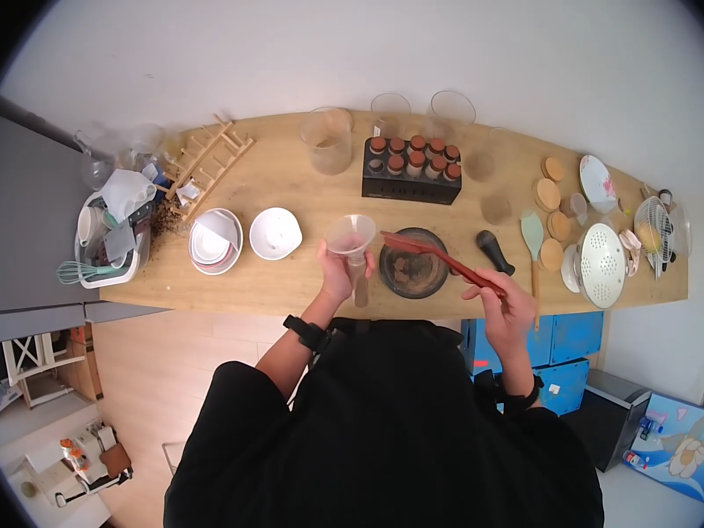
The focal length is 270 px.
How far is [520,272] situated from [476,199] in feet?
0.714

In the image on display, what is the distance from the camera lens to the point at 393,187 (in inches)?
22.03

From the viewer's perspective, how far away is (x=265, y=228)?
1.933ft

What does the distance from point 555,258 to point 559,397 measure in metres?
1.306

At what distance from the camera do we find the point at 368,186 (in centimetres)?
56.8

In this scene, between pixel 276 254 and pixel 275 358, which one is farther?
pixel 276 254

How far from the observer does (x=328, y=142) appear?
2.012 ft

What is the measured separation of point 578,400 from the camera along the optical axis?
1.185 metres

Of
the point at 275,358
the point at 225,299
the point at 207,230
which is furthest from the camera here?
the point at 225,299

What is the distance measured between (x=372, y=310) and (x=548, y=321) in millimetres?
1175

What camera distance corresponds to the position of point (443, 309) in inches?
21.81

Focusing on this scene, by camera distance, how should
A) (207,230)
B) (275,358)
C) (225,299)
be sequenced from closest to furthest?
(275,358)
(207,230)
(225,299)

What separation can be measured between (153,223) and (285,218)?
43.9 centimetres

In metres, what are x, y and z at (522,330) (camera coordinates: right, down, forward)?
(0.180, 0.068, 0.238)

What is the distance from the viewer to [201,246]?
54.7 cm

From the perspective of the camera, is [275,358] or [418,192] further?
[418,192]

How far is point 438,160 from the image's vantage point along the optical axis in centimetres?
47.5

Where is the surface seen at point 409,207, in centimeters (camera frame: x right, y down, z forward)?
(13.1, -13.0, 60.4)

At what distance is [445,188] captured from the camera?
1.773 feet

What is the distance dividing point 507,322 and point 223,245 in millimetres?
542

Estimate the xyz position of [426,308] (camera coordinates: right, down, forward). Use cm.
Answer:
(15.8, 9.6, 55.8)

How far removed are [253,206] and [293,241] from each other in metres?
0.154
